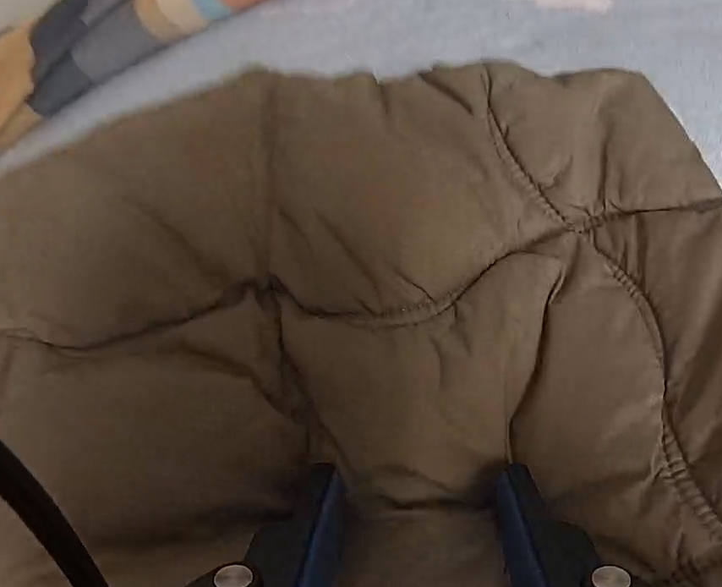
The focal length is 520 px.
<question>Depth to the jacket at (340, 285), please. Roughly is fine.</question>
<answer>Roughly 13 cm from the viewpoint.</answer>
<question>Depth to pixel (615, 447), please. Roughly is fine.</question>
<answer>Roughly 11 cm from the viewpoint.</answer>
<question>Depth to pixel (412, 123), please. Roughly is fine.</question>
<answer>Roughly 14 cm from the viewpoint.</answer>
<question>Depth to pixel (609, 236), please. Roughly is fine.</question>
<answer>Roughly 12 cm from the viewpoint.</answer>
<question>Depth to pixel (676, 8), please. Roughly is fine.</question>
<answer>Roughly 28 cm from the viewpoint.</answer>
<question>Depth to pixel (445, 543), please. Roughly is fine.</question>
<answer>Roughly 11 cm from the viewpoint.</answer>
